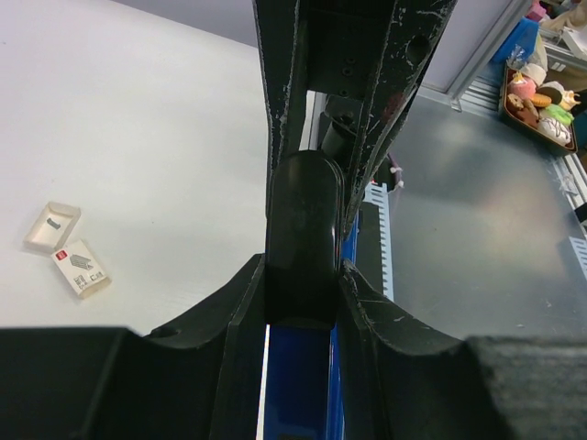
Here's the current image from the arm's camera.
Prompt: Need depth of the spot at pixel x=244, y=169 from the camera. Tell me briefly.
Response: The depth is 20in.

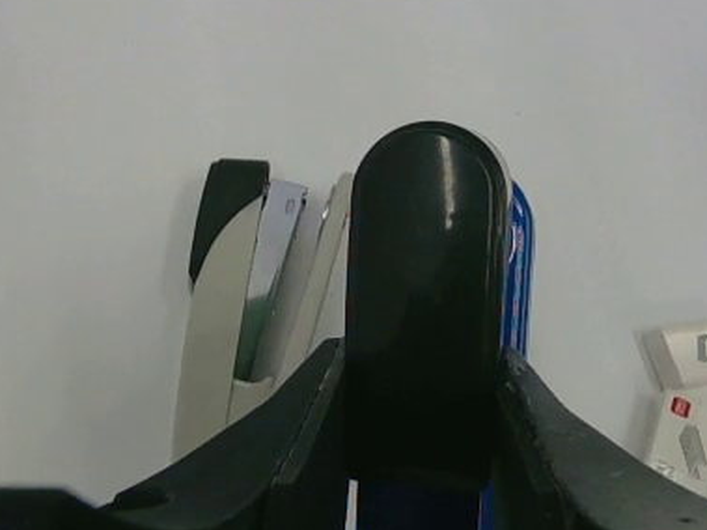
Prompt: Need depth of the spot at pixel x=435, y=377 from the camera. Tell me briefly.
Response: The depth is 5in.

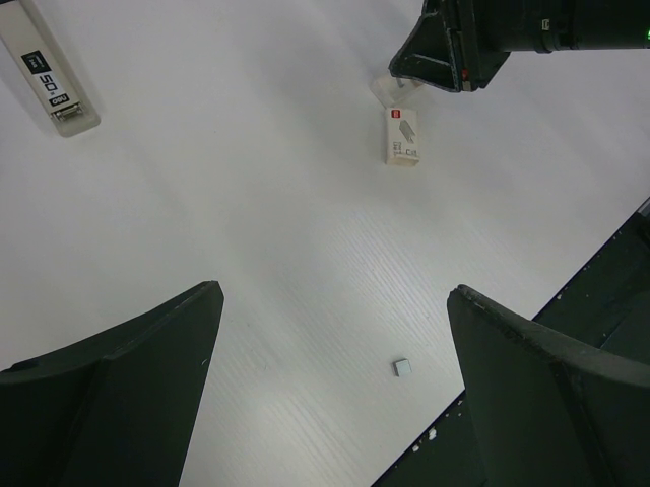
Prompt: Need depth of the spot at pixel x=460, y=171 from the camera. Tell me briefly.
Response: The depth is 15in.

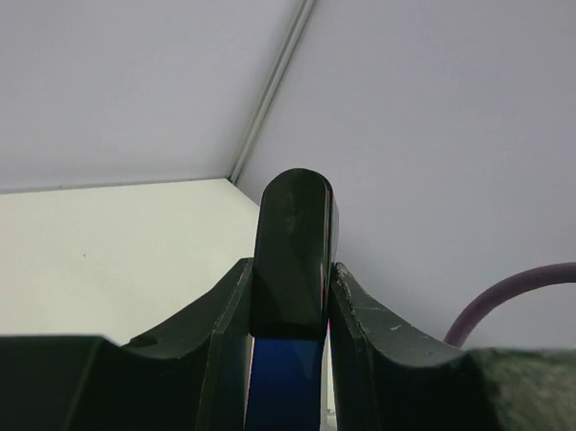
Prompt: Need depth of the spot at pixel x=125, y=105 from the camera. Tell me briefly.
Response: The depth is 27in.

